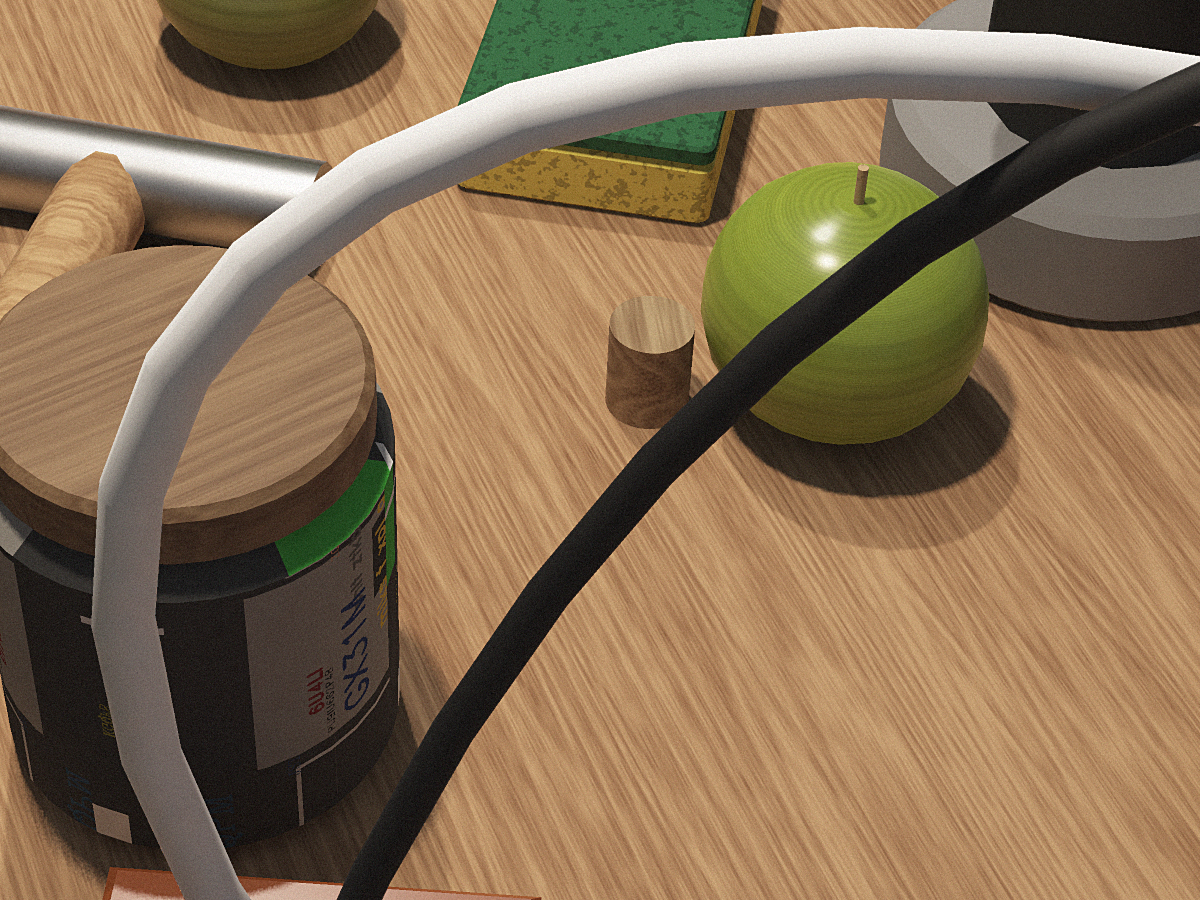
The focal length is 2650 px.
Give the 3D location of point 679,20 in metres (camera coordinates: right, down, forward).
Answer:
(0.022, -0.118, 0.729)

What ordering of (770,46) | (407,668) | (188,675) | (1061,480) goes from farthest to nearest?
(1061,480)
(407,668)
(188,675)
(770,46)

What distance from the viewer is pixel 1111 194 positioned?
0.669m

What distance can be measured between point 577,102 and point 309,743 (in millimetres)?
226

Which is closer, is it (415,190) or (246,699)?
(415,190)

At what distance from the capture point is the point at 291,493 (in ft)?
1.616

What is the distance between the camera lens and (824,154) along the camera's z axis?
28.81 inches

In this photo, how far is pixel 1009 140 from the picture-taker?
683 millimetres

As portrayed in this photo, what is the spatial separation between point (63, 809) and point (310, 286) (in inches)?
4.87

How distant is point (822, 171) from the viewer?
2.065ft

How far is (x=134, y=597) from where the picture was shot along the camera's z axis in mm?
393

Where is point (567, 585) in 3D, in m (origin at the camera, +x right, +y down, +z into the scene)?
(-0.005, 0.021, 0.415)

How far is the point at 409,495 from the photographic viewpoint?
63.3 centimetres

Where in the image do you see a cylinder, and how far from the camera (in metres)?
(649, 361), 0.636 metres

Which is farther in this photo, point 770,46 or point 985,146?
point 985,146

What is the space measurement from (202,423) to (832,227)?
0.177 meters

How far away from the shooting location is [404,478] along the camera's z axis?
63.7 cm

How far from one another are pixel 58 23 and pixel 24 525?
0.296 meters
